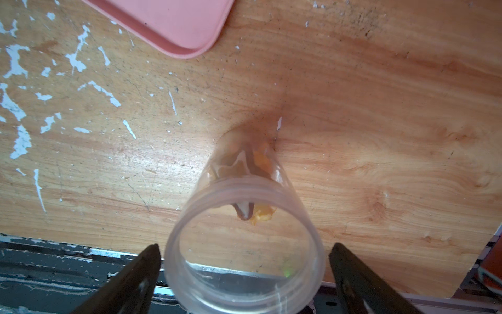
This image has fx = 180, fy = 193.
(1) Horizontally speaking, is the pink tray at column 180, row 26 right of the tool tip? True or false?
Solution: False
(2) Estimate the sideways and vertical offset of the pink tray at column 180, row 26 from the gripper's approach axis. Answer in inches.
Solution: Left 2.2 in / up 4.3 in
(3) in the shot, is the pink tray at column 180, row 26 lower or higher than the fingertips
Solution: Higher
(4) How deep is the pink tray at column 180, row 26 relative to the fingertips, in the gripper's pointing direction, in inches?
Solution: About 4.5 in
